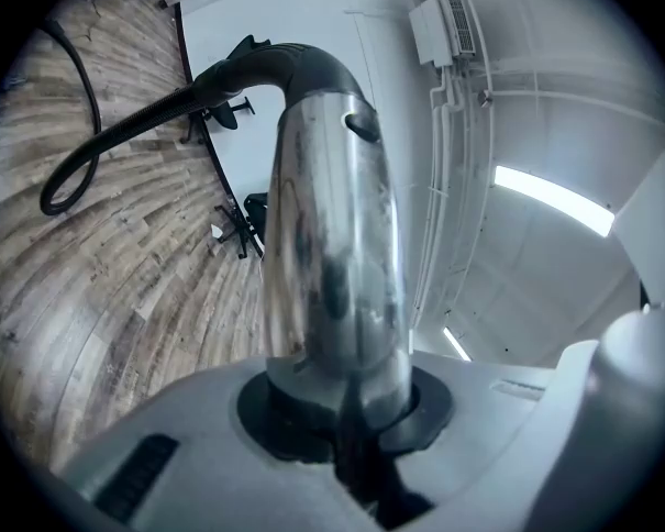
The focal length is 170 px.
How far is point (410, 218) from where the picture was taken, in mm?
2659 mm
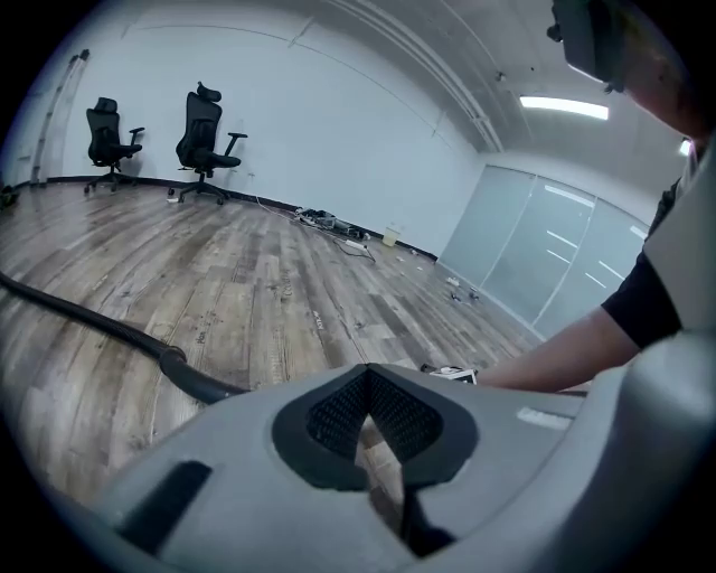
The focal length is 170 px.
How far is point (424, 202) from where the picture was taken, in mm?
2779 mm
